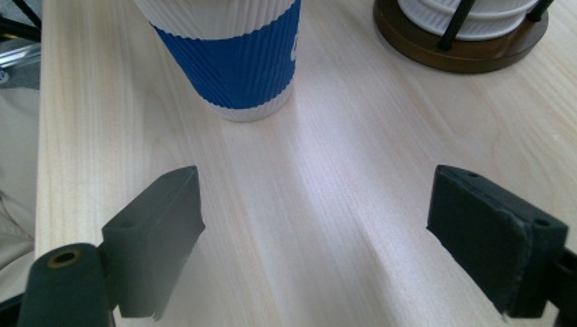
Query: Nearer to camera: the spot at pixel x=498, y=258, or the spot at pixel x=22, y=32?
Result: Going with the spot at pixel x=498, y=258.
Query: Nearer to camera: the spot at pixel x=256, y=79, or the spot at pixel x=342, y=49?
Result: Going with the spot at pixel x=256, y=79.
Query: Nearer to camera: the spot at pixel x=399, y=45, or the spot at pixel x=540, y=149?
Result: Going with the spot at pixel x=540, y=149.
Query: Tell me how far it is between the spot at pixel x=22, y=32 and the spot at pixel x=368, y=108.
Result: 58.4 inches
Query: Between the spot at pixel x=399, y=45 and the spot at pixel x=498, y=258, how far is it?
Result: Around 6.0 inches, point to point.
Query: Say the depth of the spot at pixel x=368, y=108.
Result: Maybe 6.9 inches.
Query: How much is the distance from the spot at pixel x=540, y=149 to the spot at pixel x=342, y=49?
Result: About 5.0 inches, straight-line.
